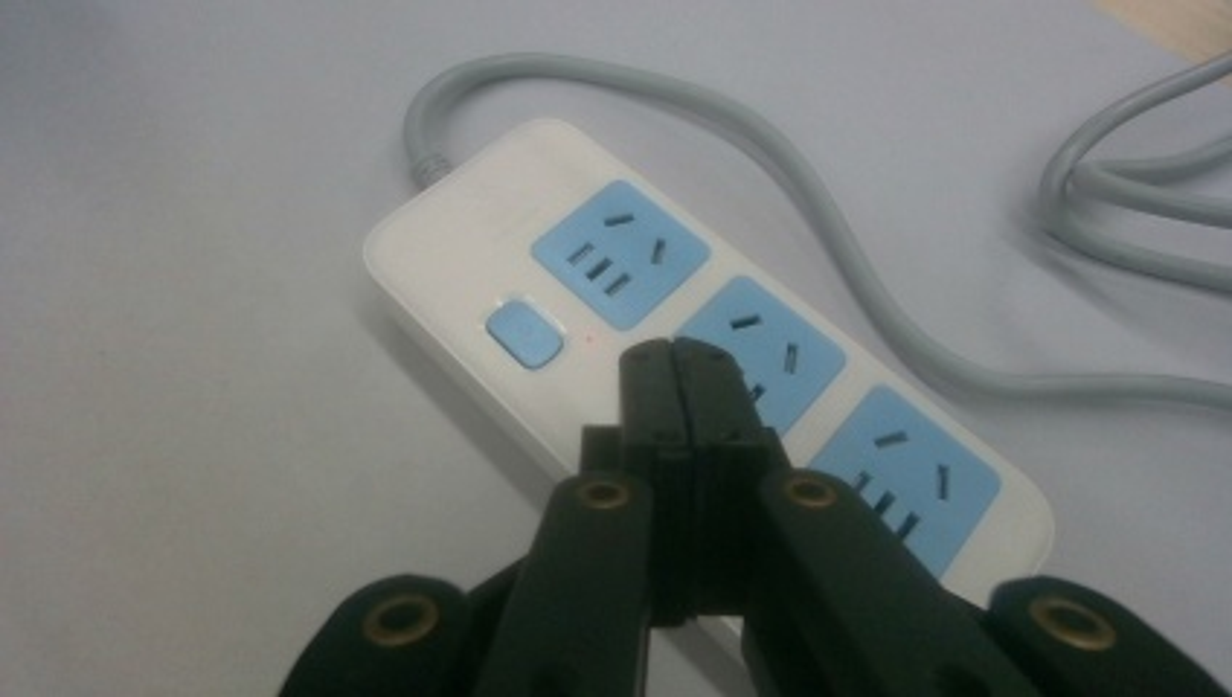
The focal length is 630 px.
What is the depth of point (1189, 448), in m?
0.17
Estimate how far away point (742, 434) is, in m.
0.08
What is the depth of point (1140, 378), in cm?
17.2
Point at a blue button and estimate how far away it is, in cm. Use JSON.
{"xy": [524, 335], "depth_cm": 14.7}
